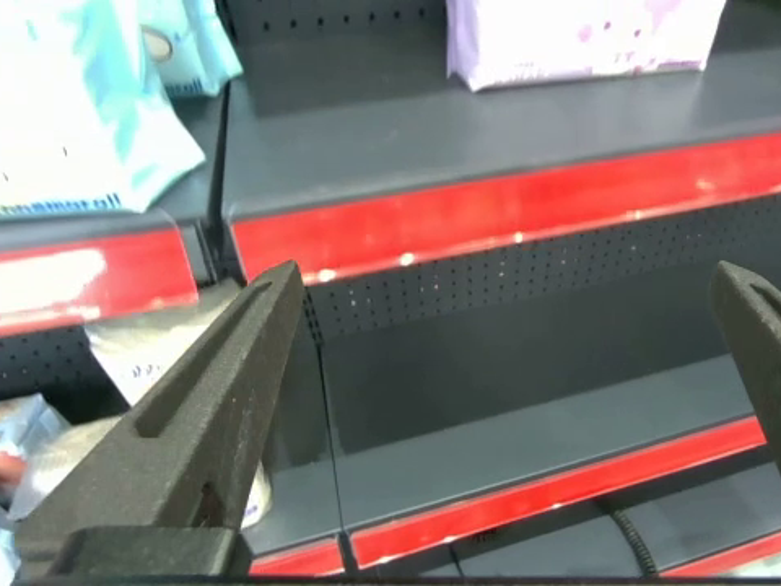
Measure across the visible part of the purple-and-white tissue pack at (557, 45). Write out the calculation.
Physical size ≈ 20.9 cm
Edge pixels: (448, 45), (710, 45)
Apparent size = 710 - 448 = 262 px
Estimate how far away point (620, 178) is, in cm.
33.6
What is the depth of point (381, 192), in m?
0.30
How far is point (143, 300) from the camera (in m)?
0.29
